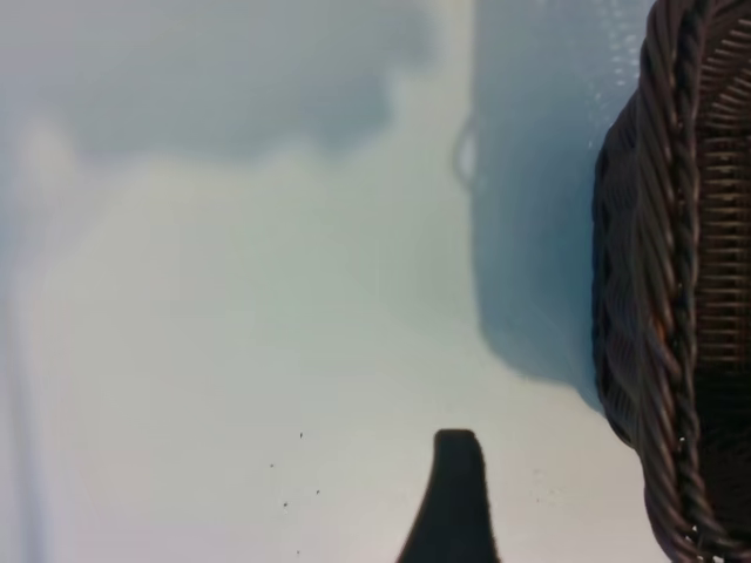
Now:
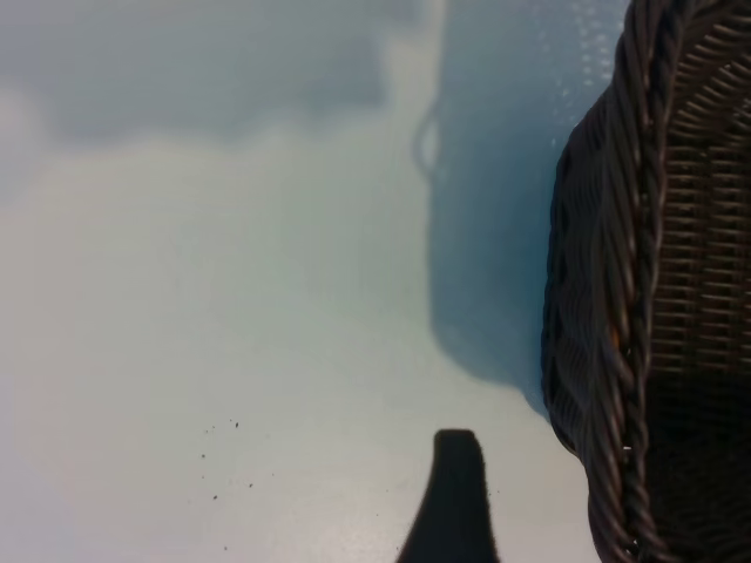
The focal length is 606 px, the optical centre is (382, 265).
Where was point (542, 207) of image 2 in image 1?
[582, 206]
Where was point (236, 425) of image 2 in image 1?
[301, 431]
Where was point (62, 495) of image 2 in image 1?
[147, 503]
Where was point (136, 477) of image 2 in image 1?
[212, 485]
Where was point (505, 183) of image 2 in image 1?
[544, 186]
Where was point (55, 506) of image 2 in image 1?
[141, 513]
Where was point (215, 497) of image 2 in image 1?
[285, 503]
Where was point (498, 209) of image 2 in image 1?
[538, 211]
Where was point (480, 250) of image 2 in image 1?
[524, 252]
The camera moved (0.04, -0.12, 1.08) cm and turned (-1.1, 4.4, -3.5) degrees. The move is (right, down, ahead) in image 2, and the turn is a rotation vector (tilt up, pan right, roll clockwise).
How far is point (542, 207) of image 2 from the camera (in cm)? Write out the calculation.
In image 1: (582, 206)
Lens distortion: small
Without the rotation = (582, 206) rotated by (1.1, -4.4, 3.5) degrees = (535, 206)
Parallax in x = 535 - 542 = -7 px, too small to triangulate
Estimated depth: about 23.5 cm
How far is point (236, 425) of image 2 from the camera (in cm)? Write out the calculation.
In image 1: (301, 431)
Lens distortion: small
Without the rotation = (301, 431) rotated by (1.1, -4.4, 3.5) degrees = (244, 414)
Parallax in y = 414 - 425 = -11 px
Pixels from centre = 414 - 265 = 149 px
Depth = (focal length * move down - pixels from centre * move ahead) / parallax = (606 * (-0.12) - 149 * 1.08) / (-11) = (-72.72 - 160.92) / (-11) = -233.64 / (-11) = 21.2 cm
